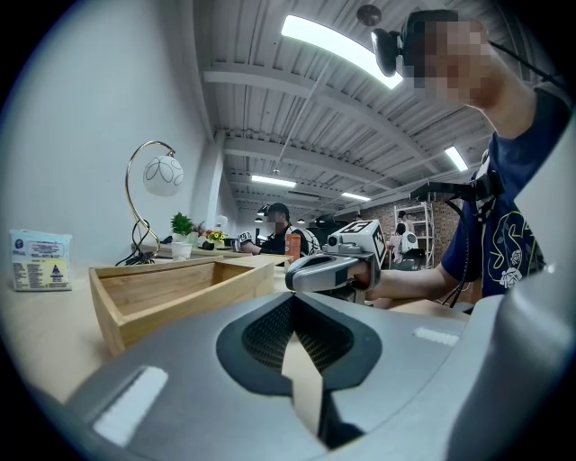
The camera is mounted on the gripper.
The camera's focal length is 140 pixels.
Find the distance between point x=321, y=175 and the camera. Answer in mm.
3530 millimeters

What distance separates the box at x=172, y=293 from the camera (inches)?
8.4 inches

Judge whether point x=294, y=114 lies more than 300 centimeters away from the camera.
No

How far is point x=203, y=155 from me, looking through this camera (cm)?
200.4 centimeters

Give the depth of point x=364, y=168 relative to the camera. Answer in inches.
123.1 inches

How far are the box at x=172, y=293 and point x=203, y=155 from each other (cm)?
263.8 centimeters

